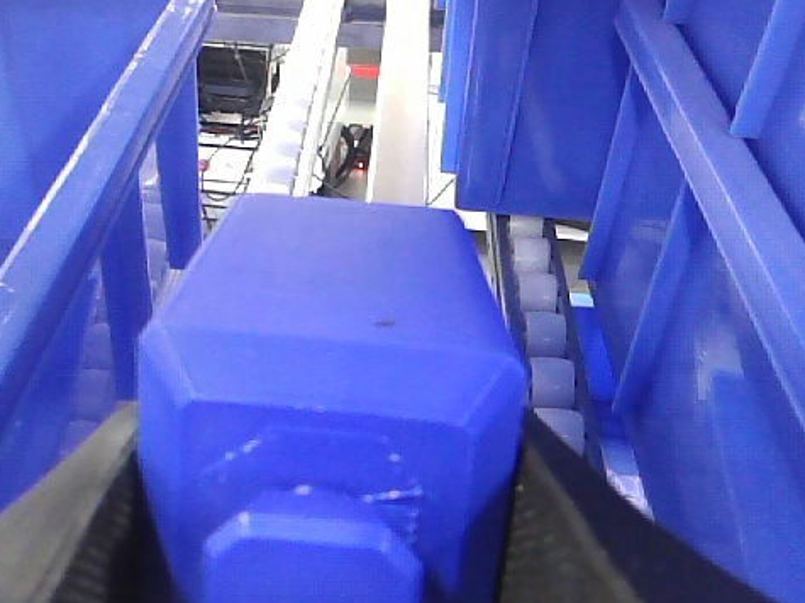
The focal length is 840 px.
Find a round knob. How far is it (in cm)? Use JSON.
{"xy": [331, 419], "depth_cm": 8.9}
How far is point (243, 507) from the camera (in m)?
0.095
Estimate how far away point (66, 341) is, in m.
0.288
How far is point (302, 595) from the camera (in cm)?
8.5
